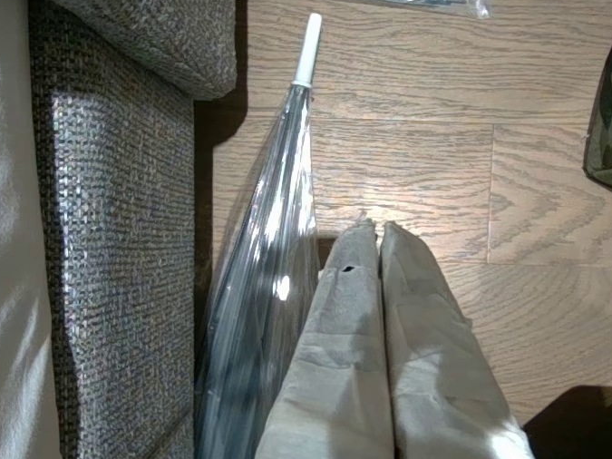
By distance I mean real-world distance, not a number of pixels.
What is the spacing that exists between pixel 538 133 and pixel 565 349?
0.210 meters

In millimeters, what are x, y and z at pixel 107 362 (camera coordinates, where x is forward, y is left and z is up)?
(289, 99, -66)

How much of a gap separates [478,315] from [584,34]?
28.3cm

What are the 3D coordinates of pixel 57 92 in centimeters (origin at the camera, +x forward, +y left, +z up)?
(26.2, 10.8, 5.9)

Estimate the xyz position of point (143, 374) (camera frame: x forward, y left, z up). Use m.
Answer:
(0.341, 0.096, -0.085)

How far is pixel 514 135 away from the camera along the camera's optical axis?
562mm

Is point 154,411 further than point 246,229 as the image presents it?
No

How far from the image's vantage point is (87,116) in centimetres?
27.1

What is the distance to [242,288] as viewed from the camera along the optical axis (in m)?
0.537

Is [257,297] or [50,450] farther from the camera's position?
[257,297]

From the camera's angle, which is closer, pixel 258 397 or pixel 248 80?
pixel 258 397

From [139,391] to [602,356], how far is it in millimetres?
448

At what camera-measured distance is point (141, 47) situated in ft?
0.948

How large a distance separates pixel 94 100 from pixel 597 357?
50.9 cm

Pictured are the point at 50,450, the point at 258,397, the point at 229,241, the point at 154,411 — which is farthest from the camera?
the point at 229,241

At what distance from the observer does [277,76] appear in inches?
22.50

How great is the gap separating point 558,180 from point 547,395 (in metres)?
0.210

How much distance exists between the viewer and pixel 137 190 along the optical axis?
1.070ft

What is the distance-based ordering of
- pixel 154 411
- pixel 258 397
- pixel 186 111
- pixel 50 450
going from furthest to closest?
pixel 258 397, pixel 186 111, pixel 154 411, pixel 50 450

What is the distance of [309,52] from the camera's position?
0.556 m

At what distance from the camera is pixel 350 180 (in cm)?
56.8

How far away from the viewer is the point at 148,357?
34.8 cm

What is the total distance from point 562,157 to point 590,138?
3.0cm
